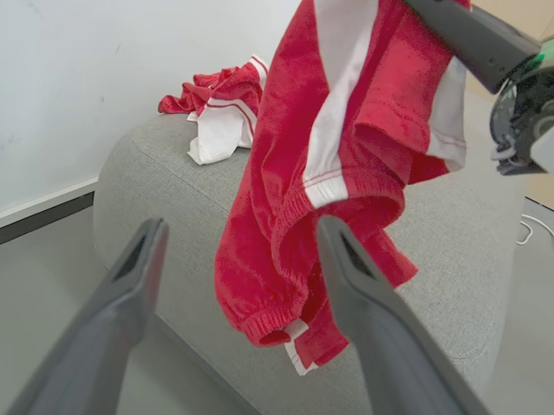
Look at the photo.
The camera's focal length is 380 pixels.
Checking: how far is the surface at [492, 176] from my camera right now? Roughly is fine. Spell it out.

six hundred sixty-five millimetres

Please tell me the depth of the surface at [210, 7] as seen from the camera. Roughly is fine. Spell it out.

eight hundred eight millimetres

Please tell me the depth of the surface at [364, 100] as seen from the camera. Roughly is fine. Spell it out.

two hundred ten millimetres

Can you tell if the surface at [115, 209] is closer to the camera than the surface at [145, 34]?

yes

